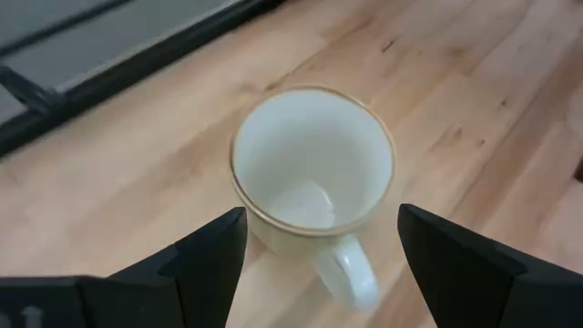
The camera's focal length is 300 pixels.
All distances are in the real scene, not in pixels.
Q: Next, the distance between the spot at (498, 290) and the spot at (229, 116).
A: approximately 11 inches
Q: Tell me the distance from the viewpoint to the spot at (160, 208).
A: approximately 10 inches
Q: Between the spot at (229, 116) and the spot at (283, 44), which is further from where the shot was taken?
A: the spot at (283, 44)
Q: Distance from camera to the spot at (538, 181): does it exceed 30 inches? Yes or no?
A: no
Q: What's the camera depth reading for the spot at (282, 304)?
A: approximately 9 inches
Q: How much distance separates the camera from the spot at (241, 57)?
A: approximately 14 inches
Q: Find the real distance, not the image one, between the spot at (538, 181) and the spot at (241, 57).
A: approximately 14 inches
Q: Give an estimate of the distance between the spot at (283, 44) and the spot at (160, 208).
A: approximately 9 inches
